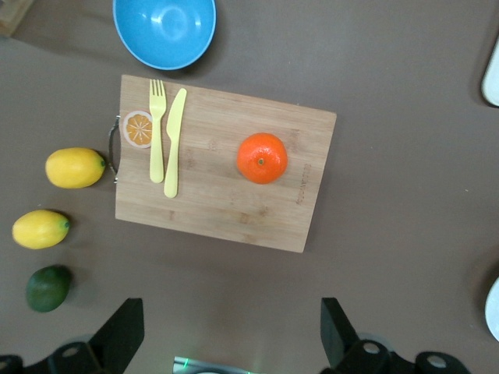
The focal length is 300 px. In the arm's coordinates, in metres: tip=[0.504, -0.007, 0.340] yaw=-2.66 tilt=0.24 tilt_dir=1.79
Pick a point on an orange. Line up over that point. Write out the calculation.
Orange: at (262, 158)
Where the gripper would land: (256, 172)
Gap right in the picture ≈ 0.008 m
Gap up in the picture ≈ 0.020 m
Picture right, in the arm's axes = (cos(yaw), sin(yaw)) = (cos(-2.66), sin(-2.66)) = (-0.886, -0.463)
Picture up, in the arm's axes = (-sin(yaw), cos(yaw)) = (0.463, -0.886)
Move = gap right * picture right + gap up * picture up = 0.008 * (-0.886, -0.463) + 0.020 * (0.463, -0.886) = (0.002, -0.021) m
Target = tip + move = (0.504, -0.007) + (0.002, -0.021) = (0.506, -0.028) m
Distance to move = sqrt(0.002^2 + (-0.021)^2) = 0.021 m
Lined up before moving (within 0.02 m)? 0.021 >= 0.02, so no
